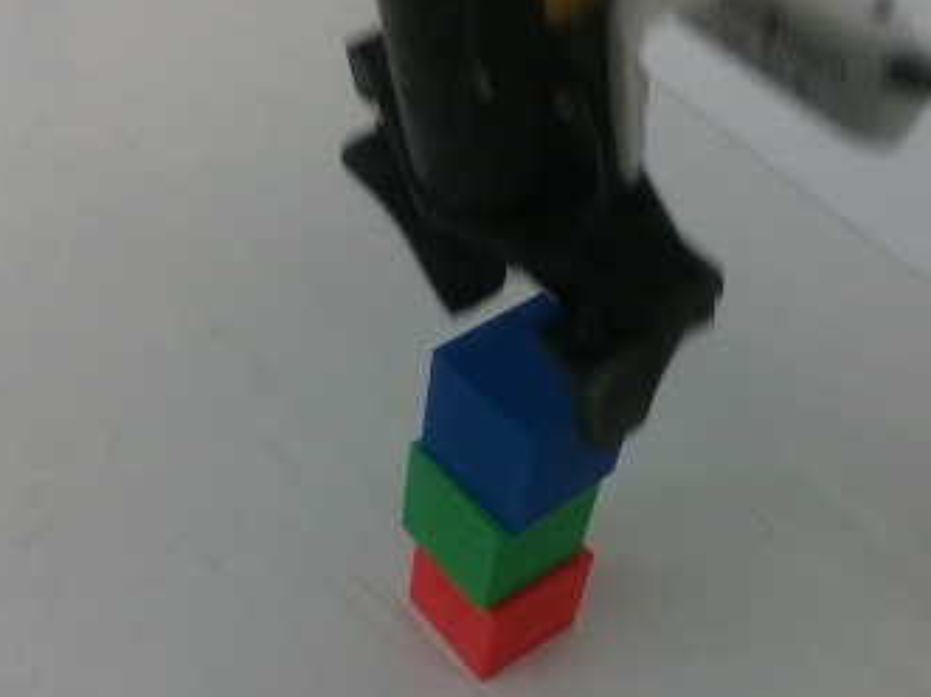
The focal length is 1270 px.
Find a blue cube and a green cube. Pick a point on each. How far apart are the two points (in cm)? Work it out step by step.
Blue cube: at (499, 428), depth ≈ 40.7 cm
Green cube: at (493, 557), depth ≈ 44.6 cm
Offset across the image ≈ 4.3 cm
Depth offset = 44.6 - 40.7 = 3.9 cm
Total distance = √(offset across the image² + depth offset²) = √(4.3² + 3.9²) = 5.8 cm
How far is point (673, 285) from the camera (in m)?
0.322
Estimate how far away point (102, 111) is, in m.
0.682
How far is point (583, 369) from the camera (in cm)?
34.2
